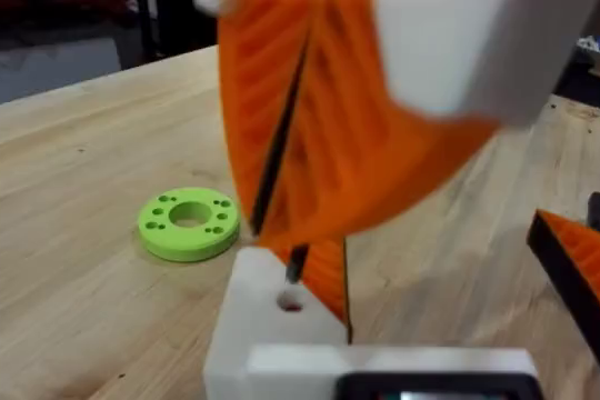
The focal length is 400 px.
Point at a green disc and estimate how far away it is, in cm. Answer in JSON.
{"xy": [188, 218], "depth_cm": 39.4}
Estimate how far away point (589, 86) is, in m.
1.521
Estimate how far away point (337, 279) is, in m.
0.166
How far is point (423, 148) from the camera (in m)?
0.076
